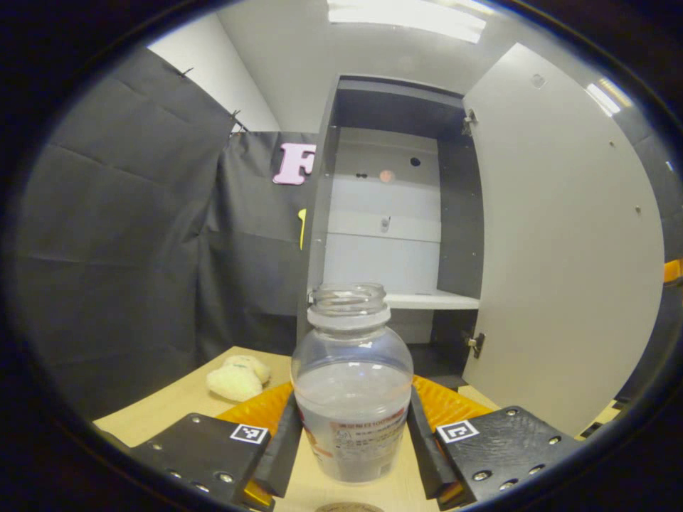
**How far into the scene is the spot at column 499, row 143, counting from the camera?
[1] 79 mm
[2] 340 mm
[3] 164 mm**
2

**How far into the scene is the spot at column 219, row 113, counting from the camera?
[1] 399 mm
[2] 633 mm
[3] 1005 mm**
3

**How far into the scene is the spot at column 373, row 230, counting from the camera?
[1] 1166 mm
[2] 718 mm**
2

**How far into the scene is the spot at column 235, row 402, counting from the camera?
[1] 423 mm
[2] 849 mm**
1

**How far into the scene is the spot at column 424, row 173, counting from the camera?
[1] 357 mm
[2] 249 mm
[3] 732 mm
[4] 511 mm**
3

